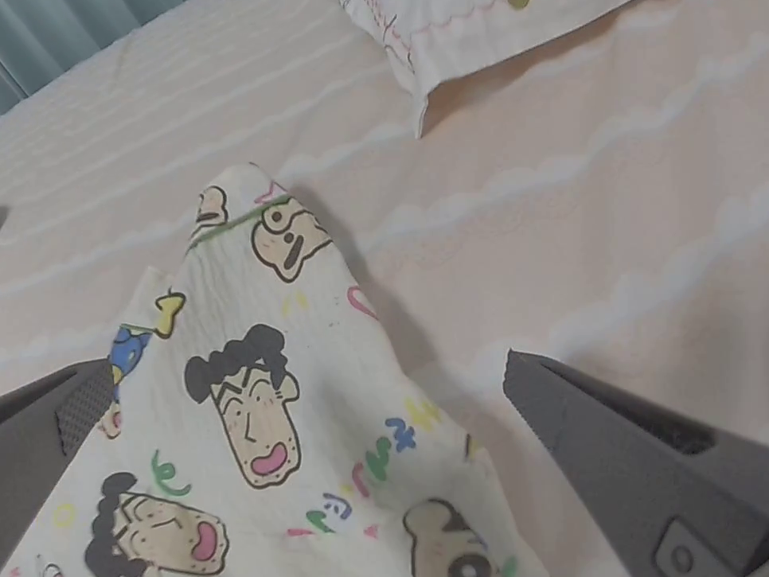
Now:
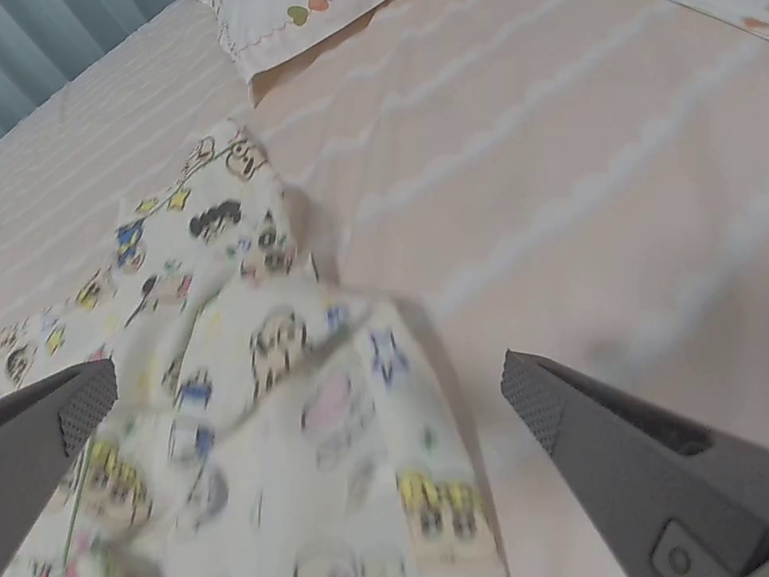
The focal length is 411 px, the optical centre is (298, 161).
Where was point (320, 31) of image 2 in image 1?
[546, 26]
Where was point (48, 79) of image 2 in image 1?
[116, 21]
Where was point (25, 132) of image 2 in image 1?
[77, 80]
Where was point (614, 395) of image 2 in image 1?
on the gripper
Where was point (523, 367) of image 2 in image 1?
on the gripper
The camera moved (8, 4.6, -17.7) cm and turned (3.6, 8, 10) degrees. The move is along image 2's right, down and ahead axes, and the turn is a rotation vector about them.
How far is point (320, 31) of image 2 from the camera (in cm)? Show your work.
Same point in image 1: (546, 26)
Lens distortion: too large to triangulate
Depth by eye ≈ 42.0 cm
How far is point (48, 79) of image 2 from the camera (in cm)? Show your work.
Same point in image 1: (116, 21)
Lens distortion: too large to triangulate
Depth by eye ≈ 143.1 cm
